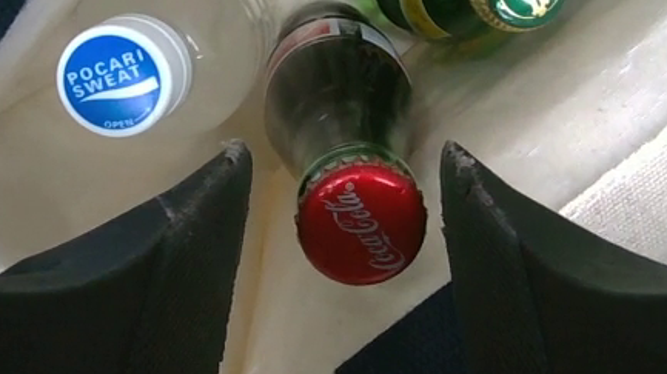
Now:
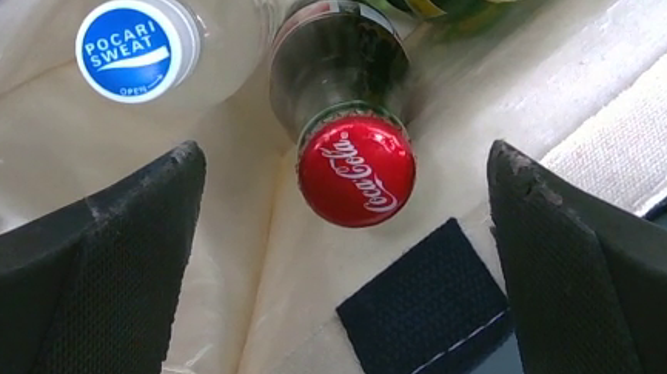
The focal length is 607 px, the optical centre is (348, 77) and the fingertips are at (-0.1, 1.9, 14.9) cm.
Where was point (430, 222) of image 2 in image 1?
[435, 278]
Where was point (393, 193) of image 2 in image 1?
[401, 249]
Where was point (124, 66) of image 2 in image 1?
[109, 98]
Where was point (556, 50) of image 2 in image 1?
[573, 93]
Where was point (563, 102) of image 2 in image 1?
[579, 151]
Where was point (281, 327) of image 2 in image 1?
out of view
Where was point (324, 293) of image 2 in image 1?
[321, 349]
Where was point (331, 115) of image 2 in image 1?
[334, 161]
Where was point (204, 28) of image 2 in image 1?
[196, 51]
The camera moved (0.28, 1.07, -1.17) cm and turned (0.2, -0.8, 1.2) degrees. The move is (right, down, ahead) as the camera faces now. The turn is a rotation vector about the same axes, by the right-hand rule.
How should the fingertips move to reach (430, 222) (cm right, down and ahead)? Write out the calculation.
Match in image 1: (435, 278)
Lens distortion: small
Without the rotation = (435, 278) rotated by (-0.2, 0.8, -1.2) degrees = (448, 279)
Disparity in y = 279 - 222 = 57 px
Pixels from centre = 279 - 77 = 202 px
Depth = (focal length × move down - pixels from centre × move ahead) / disparity = (607 × 1.07 - 202 × (-1.17)) / 57 = (649.49 - (-236.34)) / 57 = 885.83 / 57 = 15.5 cm
Right of the camera = (x - centre x) × depth / focal length = (430 - 348) × 15.5 / 607 = 2.1 cm
Down from the camera = (y - centre y) × depth / focal length = (222 - 77) × 15.5 / 607 = 3.7 cm
Offset = (right, down, depth) - fingertips = (2.1, 3.7, 15.5) - (-0.1, 1.9, 14.9) = (2.2, 1.8, 0.6) cm
Would closing now pinch that exact spot? maybe
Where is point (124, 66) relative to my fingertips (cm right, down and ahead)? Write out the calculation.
Match in image 1: (109, 98)
Lens distortion: small
Without the rotation = (109, 98) rotated by (-0.2, 0.8, -1.2) degrees = (119, 105)
Disparity in y = 105 - 66 = 39 px
Pixels from centre = 105 - 77 = 28 px
Depth = (focal length × move down - pixels from centre × move ahead) / disparity = (607 × 1.07 - 28 × (-1.17)) / 39 = (649.49 - (-32.76)) / 39 = 682.25 / 39 = 17.5 cm
Right of the camera = (x - centre x) × depth / focal length = (124 - 348) × 17.5 / 607 = -6.5 cm
Down from the camera = (y - centre y) × depth / focal length = (66 - 77) × 17.5 / 607 = -0.3 cm
Offset = (right, down, depth) - fingertips = (-6.5, -0.3, 17.5) - (-0.1, 1.9, 14.9) = (-6.4, -2.2, 2.6) cm
Would closing now pinch that exact spot? no
